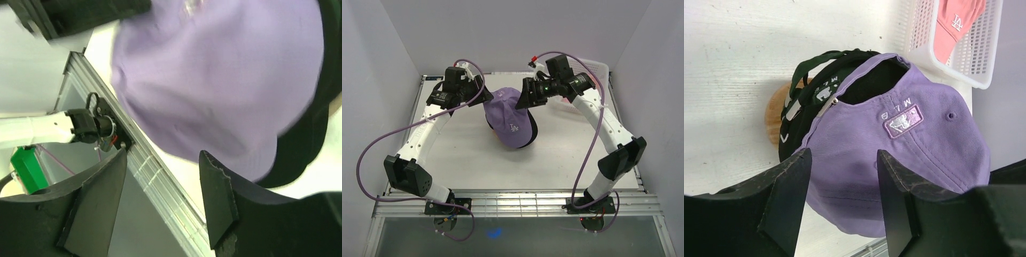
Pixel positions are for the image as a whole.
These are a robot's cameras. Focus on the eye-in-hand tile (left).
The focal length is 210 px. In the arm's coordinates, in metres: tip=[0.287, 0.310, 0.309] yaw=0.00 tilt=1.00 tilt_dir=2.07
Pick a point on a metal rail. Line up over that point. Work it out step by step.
Metal rail: pixel (144, 161)
Where the gripper would land: (205, 145)
Offset right in the picture ≈ -0.309 m
Offset up in the picture ≈ -0.091 m
Picture right, in the arm's axes = (cos(yaw), sin(yaw)) = (cos(0.00), sin(0.00)) = (1.000, 0.000)
Picture up, in the arm's axes = (-sin(yaw), cos(yaw)) = (0.000, 1.000)
Move = offset right * picture right + offset up * picture up = -0.309 * (1.000, 0.000) + (-0.091) * (0.000, 1.000) = (-0.309, -0.091) m
Goal = tip + move = (0.287, 0.310) + (-0.309, -0.091) = (-0.022, 0.219) m
Length of the move = sqrt((-0.309)^2 + (-0.091)^2) = 0.322 m
Lined up before moving (within 0.02 m)? 0.322 >= 0.02, so no
